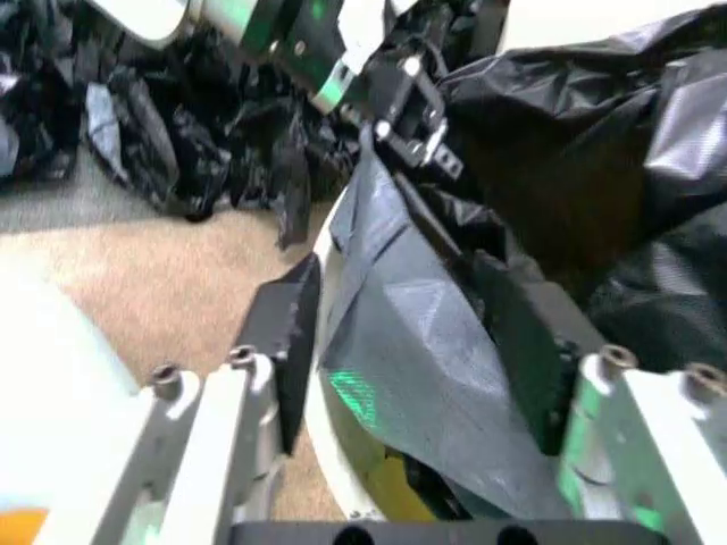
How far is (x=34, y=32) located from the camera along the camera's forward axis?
27.85 inches

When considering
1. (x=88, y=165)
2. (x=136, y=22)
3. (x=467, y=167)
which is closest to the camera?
(x=136, y=22)

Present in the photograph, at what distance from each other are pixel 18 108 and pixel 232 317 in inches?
19.71

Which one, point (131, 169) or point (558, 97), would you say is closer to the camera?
point (558, 97)

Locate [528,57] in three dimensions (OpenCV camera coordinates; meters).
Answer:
(0.110, -0.106, 0.237)

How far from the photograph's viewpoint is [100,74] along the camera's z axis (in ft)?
2.209

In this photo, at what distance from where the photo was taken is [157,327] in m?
0.540

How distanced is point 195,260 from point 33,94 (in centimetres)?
40.3

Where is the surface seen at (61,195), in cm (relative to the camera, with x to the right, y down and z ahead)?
(-53.5, -10.6, 65.4)

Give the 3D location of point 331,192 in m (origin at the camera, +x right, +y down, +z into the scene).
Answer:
(-0.055, -0.118, 0.705)

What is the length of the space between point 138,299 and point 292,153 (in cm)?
29.7

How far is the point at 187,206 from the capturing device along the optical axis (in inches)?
26.34

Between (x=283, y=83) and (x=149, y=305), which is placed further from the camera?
(x=283, y=83)

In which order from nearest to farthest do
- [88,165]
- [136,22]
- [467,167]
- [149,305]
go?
1. [136,22]
2. [467,167]
3. [149,305]
4. [88,165]

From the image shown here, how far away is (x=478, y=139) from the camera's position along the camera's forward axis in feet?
0.844

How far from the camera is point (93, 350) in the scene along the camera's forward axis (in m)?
0.261

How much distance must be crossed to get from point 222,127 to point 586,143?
0.689 m

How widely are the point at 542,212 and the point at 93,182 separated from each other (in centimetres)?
76.9

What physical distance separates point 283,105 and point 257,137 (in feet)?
0.250

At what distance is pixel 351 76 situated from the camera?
0.727 ft

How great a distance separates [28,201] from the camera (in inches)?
24.89

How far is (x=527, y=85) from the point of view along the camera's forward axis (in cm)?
23.5

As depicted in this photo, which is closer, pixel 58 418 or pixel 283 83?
pixel 58 418
